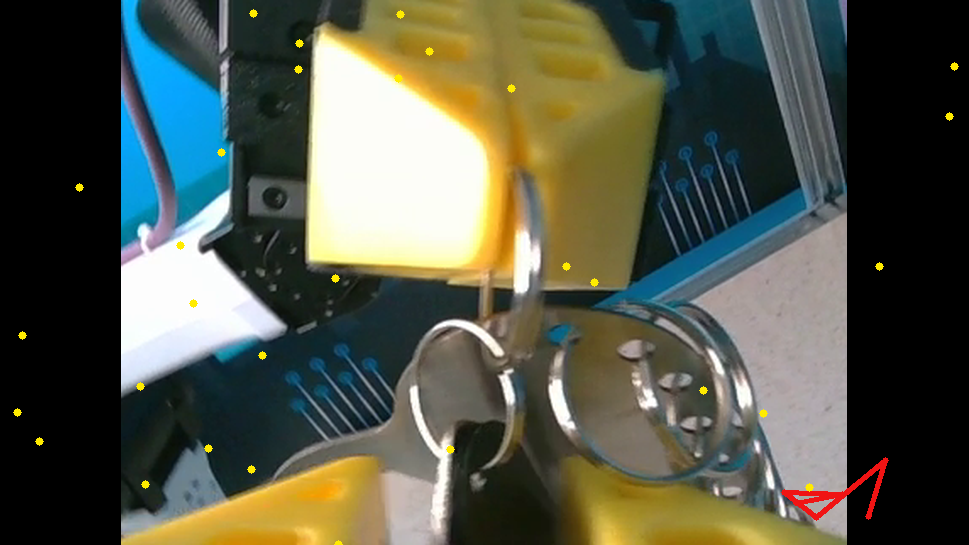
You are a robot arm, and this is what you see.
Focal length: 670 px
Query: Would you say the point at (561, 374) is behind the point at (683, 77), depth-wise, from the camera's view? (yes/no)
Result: no
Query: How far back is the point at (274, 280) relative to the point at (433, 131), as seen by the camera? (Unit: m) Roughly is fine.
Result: I'd say 0.19 m.
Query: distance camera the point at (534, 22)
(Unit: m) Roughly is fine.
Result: I'd estimate 0.11 m.
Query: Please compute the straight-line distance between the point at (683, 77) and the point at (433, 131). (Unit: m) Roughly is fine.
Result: Looks like 0.78 m.
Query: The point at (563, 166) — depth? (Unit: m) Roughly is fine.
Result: About 0.08 m from the camera.
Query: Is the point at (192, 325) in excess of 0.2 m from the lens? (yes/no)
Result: yes
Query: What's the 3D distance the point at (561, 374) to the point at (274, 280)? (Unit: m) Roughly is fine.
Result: Estimated: 0.20 m.
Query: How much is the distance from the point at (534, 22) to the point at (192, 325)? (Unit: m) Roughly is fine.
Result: approx 0.25 m
